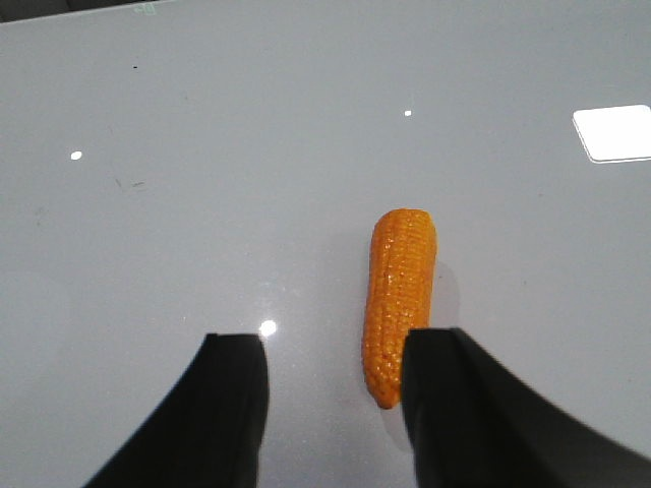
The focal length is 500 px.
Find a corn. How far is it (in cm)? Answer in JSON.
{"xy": [403, 243], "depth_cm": 32.3}
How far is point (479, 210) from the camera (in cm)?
39.0
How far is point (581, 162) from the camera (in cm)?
40.7
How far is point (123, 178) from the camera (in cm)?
47.9
